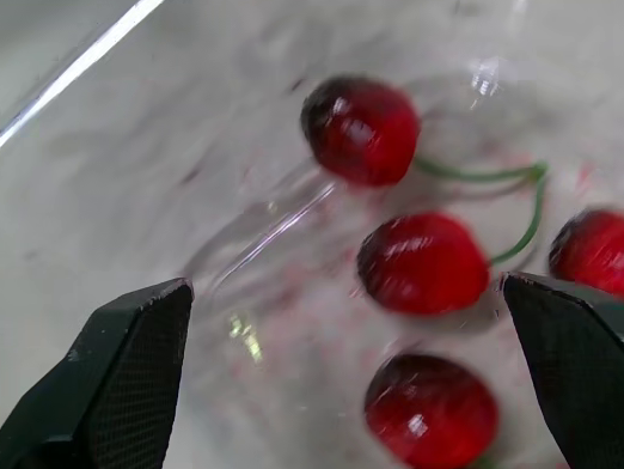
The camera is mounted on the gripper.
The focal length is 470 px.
Find the depth of the surface at column 236, row 211.
(A) 13.8 centimeters
(B) 24.0 centimeters
Answer: A
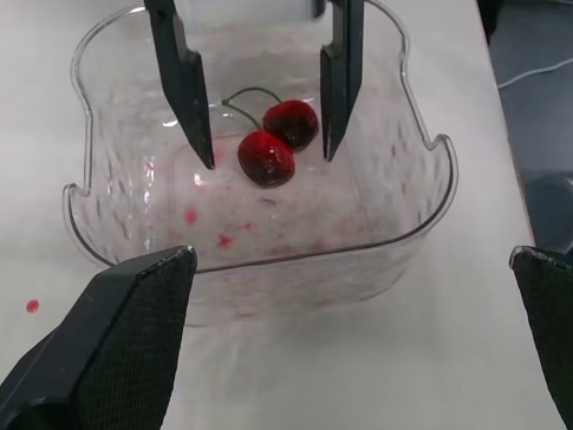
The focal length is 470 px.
Find the depth of the surface at column 390, row 217.
(A) 24.9 centimeters
(B) 14.6 centimeters
(C) 42.5 centimeters
Answer: A
